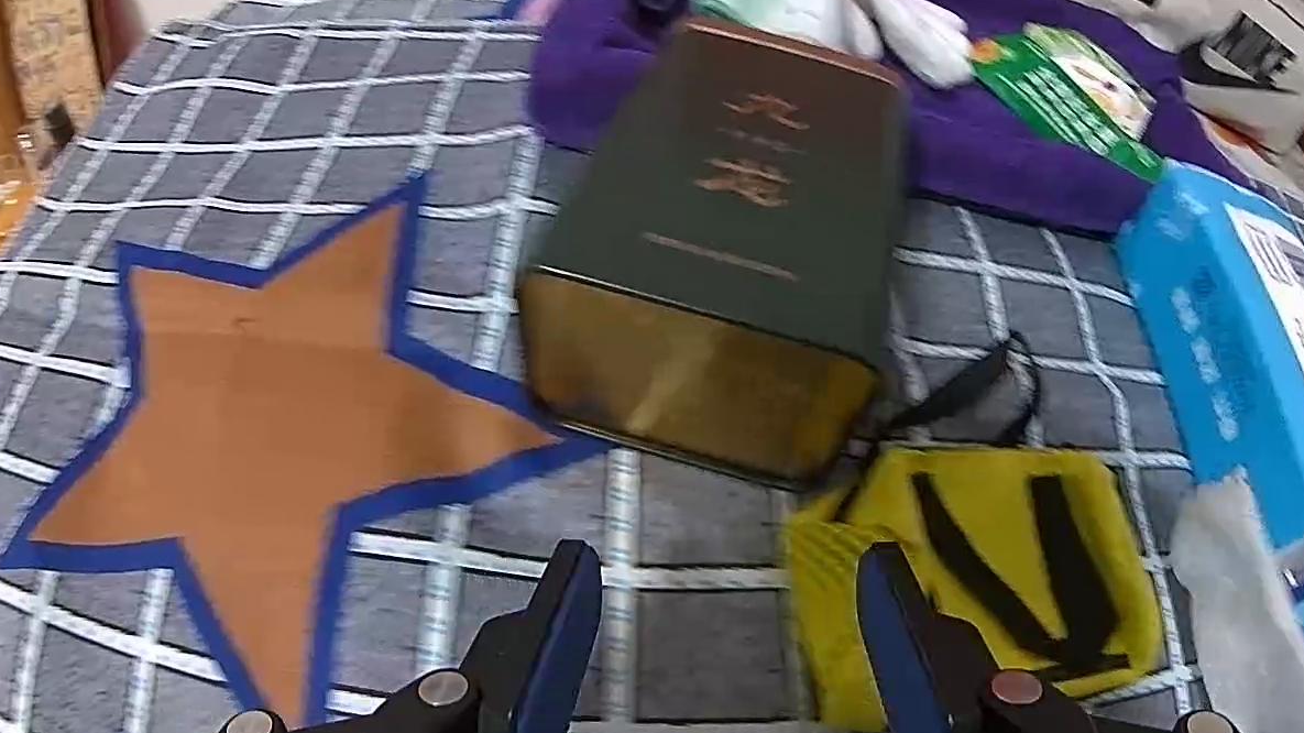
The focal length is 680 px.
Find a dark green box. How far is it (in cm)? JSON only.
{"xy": [705, 291], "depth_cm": 13.0}
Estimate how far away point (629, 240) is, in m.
0.13
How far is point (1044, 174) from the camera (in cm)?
23.7
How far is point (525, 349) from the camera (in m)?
0.15
